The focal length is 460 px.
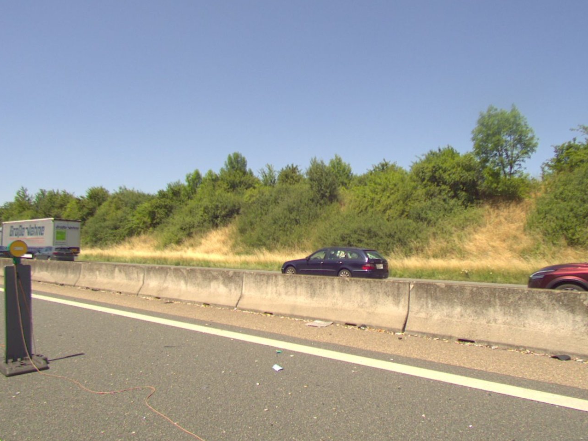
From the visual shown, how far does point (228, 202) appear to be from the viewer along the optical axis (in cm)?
4947

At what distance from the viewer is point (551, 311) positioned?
594cm

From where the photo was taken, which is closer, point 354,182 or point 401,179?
point 401,179

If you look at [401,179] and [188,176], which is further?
[188,176]

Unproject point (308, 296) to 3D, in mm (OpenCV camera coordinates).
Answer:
(272, 1403, 8668)

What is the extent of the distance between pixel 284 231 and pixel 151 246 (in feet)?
68.5

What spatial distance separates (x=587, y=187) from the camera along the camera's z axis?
26.5 metres

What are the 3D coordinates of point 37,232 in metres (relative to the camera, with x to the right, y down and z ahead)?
(-25.53, 1.18, 46.22)

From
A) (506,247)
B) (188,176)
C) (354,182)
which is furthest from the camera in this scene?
(188,176)

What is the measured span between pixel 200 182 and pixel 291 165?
20.3 metres

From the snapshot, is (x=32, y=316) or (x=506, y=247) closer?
(x=32, y=316)

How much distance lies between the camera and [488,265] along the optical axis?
912 inches

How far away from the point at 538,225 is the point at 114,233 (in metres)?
49.1

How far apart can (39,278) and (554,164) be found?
3363cm

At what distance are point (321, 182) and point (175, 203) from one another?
22.9m

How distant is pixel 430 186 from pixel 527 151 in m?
7.01

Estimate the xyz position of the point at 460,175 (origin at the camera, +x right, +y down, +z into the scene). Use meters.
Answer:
(11.74, -3.06, 32.26)

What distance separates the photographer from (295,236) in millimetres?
37715

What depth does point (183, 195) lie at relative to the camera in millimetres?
68761

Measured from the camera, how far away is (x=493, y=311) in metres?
6.42

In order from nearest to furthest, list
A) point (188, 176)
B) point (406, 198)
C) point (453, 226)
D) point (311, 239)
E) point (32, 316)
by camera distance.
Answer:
point (32, 316), point (453, 226), point (406, 198), point (311, 239), point (188, 176)

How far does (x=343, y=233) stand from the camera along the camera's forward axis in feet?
109

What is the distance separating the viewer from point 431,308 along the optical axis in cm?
701
